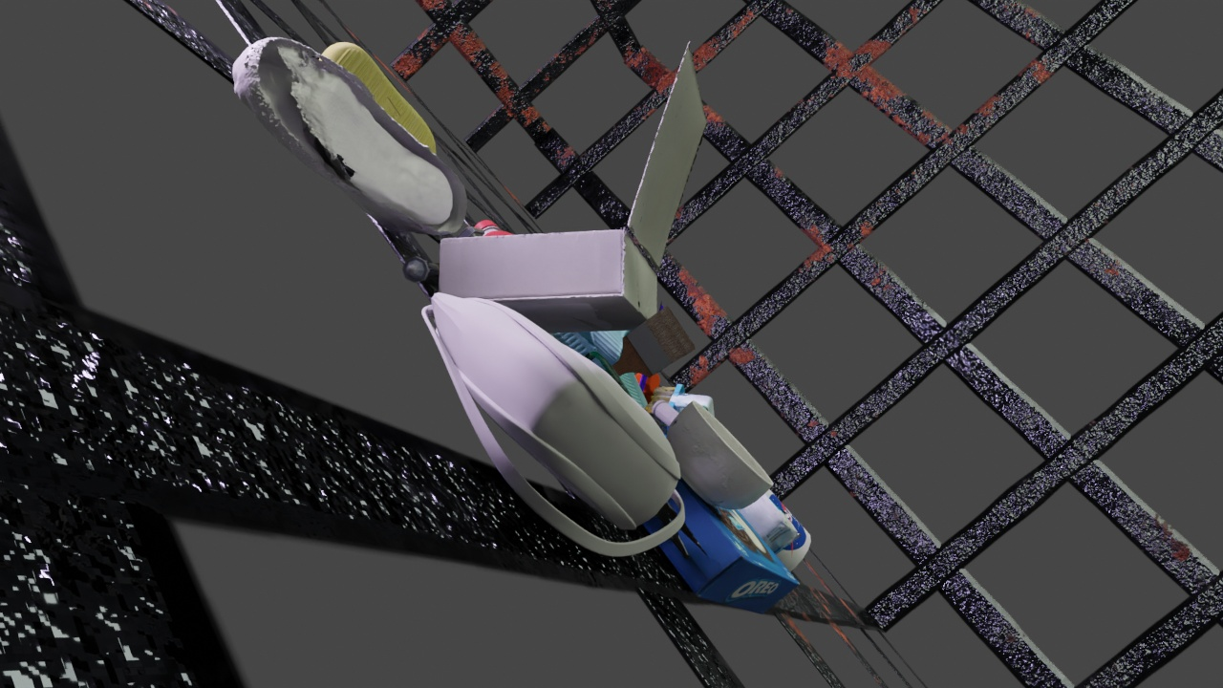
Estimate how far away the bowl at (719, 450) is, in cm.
78.2
